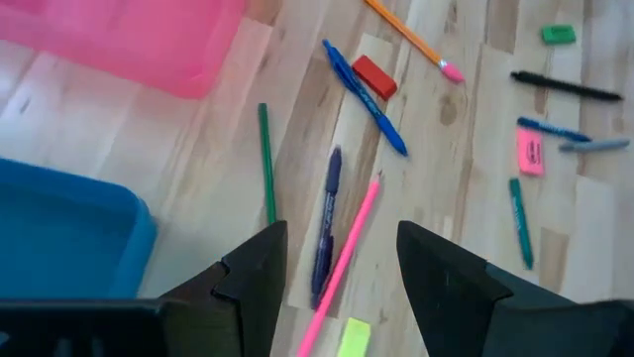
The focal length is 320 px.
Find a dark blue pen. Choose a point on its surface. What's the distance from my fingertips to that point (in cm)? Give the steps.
Where the fingertips would meet: at (348, 237), depth ≈ 11.0 cm
Dark blue pen: at (327, 212), depth ≈ 28.3 cm
Forward = object depth − fingertip depth = 28.3 − 11.0 = 17.3 cm
Right of the fingertips ≈ -0.3 cm
Down from the fingertips ≈ 0.8 cm
Total distance = √(forward² + right² + down²) = √(17.3² + (-0.3)² + 0.8²) = 17.3 cm
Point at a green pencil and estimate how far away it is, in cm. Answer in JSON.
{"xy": [265, 164], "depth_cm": 28.6}
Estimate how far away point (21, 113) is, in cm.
26.3
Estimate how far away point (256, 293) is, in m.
0.07
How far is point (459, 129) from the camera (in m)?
0.33
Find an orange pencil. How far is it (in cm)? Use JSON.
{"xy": [406, 31], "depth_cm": 34.7}
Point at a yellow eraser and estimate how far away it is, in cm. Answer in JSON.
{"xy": [352, 338], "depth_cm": 26.3}
